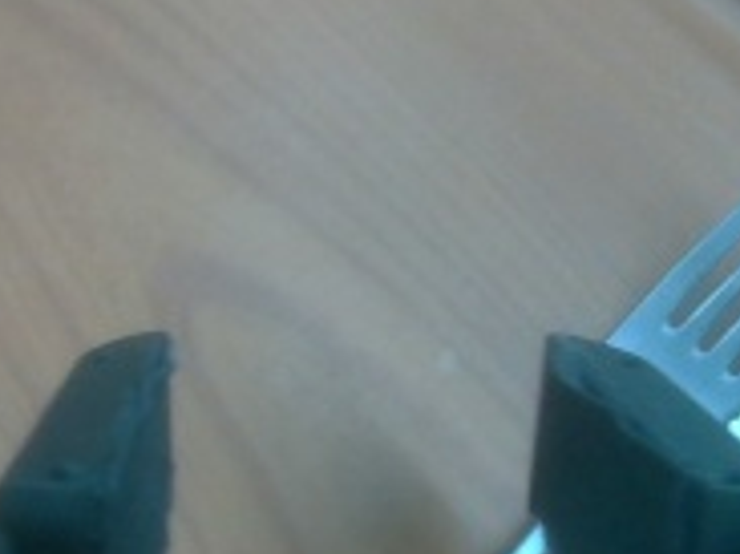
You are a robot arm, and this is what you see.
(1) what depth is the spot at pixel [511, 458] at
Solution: 14.2 centimeters
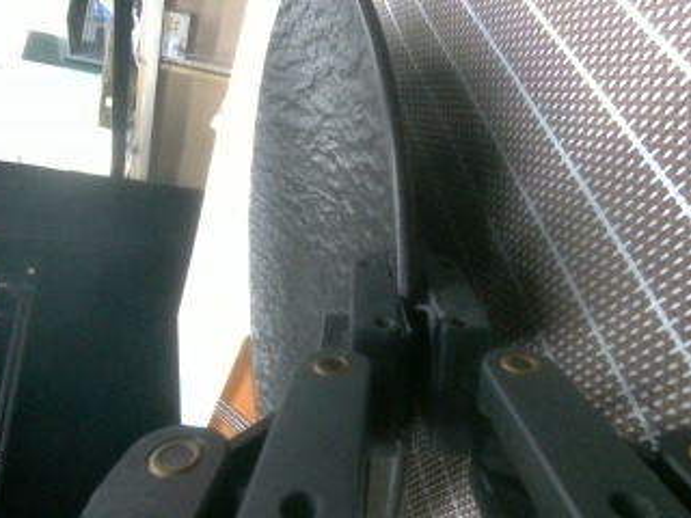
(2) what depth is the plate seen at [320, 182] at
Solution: 17.7 centimeters
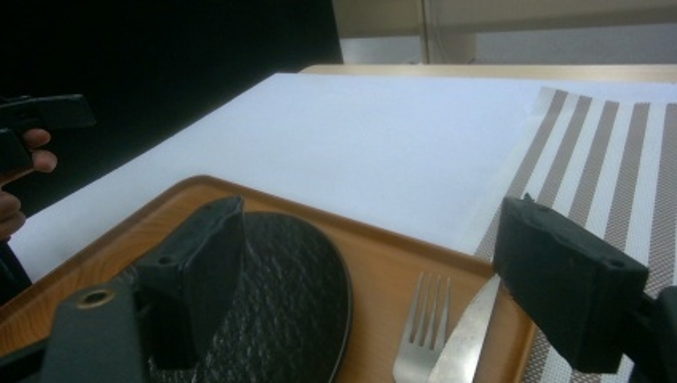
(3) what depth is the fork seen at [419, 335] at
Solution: 19.7 centimeters
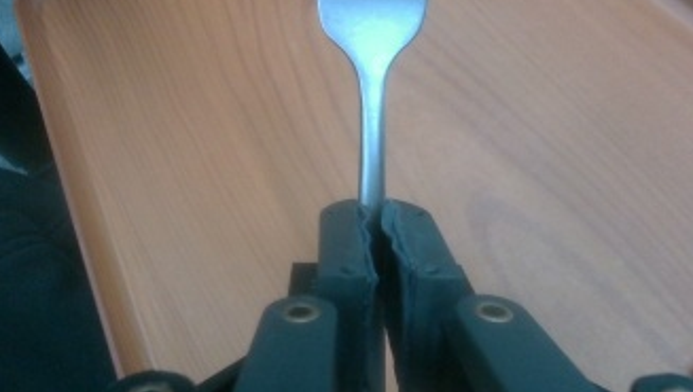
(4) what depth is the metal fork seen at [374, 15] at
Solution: 9.8 centimeters
